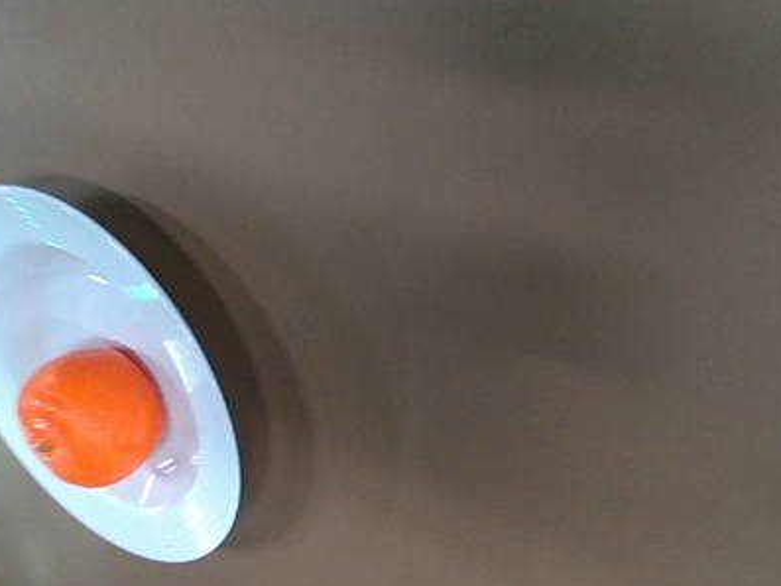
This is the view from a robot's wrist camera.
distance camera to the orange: 38.0 cm
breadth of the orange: 6.9 cm
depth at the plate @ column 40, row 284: 41.1 cm
